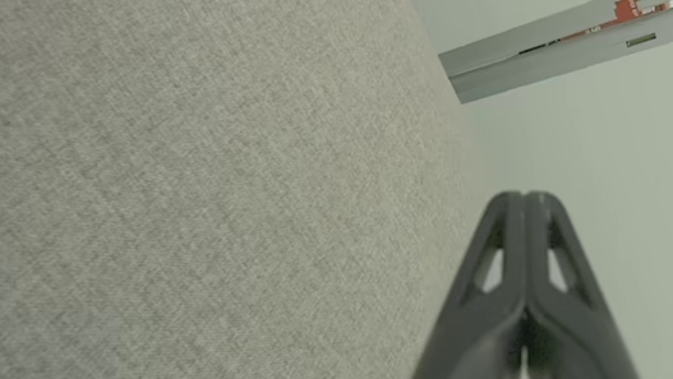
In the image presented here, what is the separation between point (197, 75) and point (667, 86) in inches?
24.74

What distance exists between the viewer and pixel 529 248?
3.25 inches

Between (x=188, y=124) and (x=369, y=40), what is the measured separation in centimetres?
14.0

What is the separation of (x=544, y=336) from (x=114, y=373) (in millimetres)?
135

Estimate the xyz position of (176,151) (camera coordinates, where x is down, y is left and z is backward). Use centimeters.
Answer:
(-1.2, 4.6, -20.8)

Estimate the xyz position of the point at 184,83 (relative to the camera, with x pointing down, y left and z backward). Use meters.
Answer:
(-0.034, 0.046, -0.216)

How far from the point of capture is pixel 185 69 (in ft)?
0.716

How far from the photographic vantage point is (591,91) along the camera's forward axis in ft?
2.333

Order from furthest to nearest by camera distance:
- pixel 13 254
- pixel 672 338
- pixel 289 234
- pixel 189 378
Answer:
pixel 672 338, pixel 289 234, pixel 189 378, pixel 13 254

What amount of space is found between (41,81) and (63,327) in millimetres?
62

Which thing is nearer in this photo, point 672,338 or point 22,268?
point 22,268

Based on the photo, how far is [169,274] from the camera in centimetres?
19.5

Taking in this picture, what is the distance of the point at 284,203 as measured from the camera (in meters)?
0.239

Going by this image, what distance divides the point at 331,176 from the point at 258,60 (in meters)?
0.053

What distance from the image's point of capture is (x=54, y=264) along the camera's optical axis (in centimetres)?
17.2

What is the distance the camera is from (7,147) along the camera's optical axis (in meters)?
0.170

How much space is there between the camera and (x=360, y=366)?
0.817 ft

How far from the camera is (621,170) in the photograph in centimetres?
75.5

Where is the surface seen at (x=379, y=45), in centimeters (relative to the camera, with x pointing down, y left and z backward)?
(-7.6, -2.3, -33.5)

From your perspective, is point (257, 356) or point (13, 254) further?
point (257, 356)

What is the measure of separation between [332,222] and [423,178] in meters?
0.090

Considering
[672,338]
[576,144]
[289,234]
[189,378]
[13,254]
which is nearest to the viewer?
[13,254]
